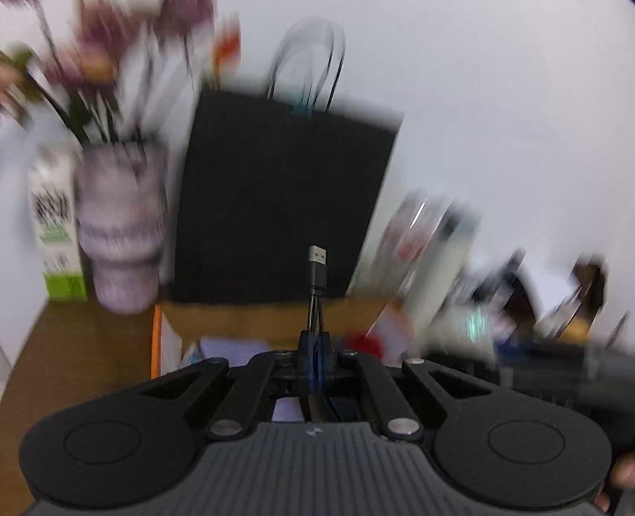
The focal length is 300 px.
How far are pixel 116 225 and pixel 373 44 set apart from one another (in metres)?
0.435

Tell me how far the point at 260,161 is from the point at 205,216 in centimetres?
9.3

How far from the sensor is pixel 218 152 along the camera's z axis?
1.036ft

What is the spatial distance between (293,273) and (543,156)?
0.657 meters

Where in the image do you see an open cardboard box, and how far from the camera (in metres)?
[253,317], 0.365 metres

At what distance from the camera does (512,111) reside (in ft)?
1.586

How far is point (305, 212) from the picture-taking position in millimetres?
379

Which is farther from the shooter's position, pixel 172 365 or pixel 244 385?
pixel 172 365

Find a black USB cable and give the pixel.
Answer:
(317,273)

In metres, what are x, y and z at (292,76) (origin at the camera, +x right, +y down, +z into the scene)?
(-0.036, -0.258, 0.375)

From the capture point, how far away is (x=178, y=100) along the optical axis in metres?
0.345

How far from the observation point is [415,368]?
0.089 metres

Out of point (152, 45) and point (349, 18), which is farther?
point (349, 18)

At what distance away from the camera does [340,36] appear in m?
0.359

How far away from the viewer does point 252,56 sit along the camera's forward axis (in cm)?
34.4

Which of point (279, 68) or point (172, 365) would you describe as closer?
point (172, 365)

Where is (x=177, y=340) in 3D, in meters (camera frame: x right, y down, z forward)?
(-0.171, 0.100, 0.332)

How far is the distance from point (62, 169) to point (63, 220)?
2.69 inches

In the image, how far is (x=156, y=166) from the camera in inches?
12.27
